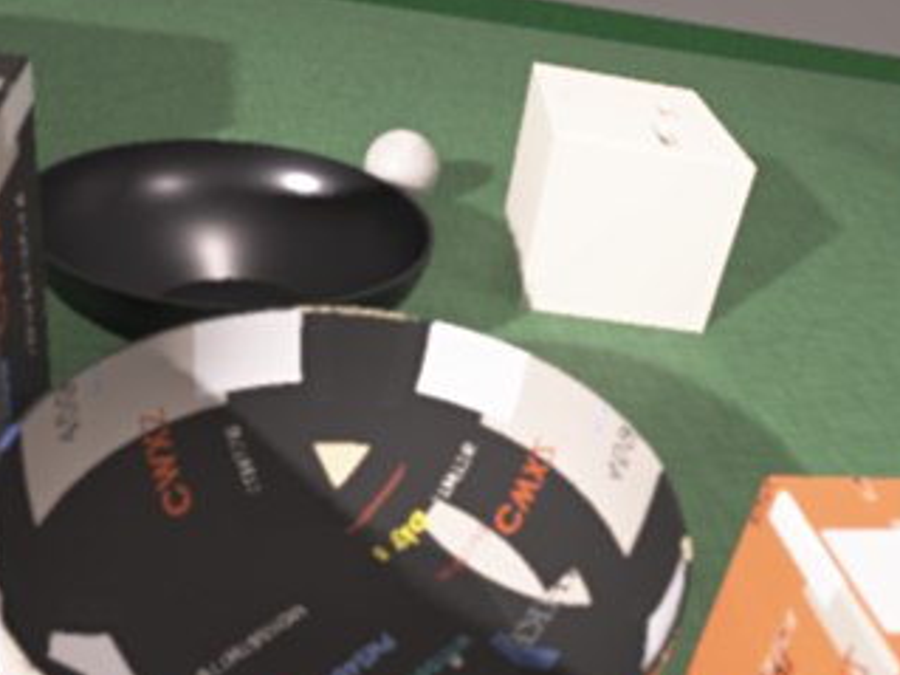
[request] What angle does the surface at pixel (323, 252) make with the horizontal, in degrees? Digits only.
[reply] 37
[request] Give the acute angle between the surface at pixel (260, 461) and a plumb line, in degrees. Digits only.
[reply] 40
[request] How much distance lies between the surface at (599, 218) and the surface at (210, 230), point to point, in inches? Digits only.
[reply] 5
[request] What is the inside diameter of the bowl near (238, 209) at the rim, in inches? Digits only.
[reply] 4
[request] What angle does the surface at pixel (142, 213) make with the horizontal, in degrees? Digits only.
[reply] 45
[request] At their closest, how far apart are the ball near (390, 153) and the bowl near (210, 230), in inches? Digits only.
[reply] 2
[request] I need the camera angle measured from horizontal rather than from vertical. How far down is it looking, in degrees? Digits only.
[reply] 30
